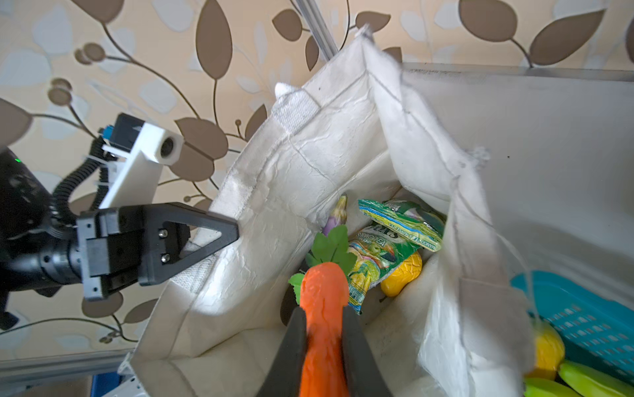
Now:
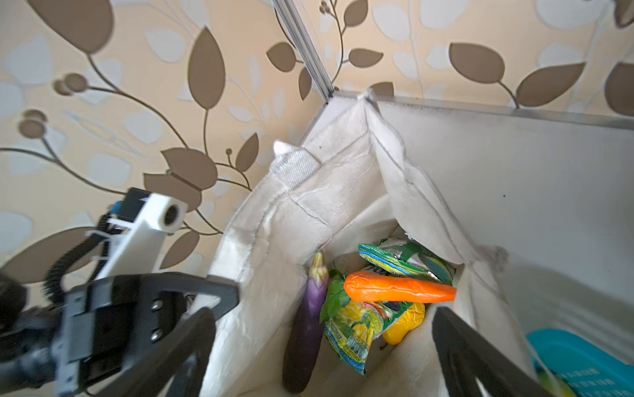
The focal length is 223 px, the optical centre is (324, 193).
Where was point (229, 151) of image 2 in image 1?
[238, 122]
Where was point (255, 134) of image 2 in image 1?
[262, 105]
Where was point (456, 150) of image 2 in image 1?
[463, 113]
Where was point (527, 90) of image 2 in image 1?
[541, 46]
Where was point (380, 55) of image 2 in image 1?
[388, 17]
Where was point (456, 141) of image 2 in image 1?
[463, 104]
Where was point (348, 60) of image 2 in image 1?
[354, 25]
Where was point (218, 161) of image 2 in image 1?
[228, 132]
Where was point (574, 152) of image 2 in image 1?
[586, 110]
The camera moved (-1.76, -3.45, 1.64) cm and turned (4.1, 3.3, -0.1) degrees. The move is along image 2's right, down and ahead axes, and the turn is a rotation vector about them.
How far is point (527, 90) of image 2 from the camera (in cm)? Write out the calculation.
Same point in image 1: (541, 46)
Lens distortion: small, but non-square pixels can throw off triangulation
Depth ≈ 42.2 cm
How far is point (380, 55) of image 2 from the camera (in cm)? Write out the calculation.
Same point in image 1: (388, 17)
Lens distortion: small, but non-square pixels can throw off triangulation
Depth ≈ 54.2 cm
